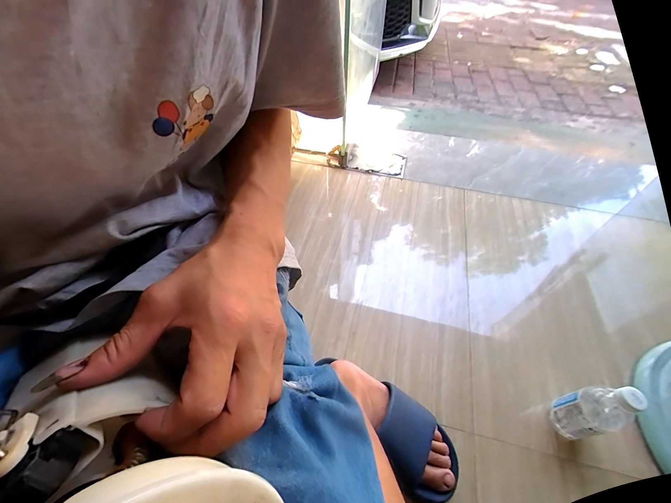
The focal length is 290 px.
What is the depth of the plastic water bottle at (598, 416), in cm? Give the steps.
Opposite edges: (550, 420), (647, 399)
Real span ≈ 15.3 cm
Span in the image = √((647 − 550)² + (420 − 399)²) = 99 px
Distance from the camera = focal length × real span ÷ span in the image = 290 × 15.3 ÷ 99 = 44.8 cm
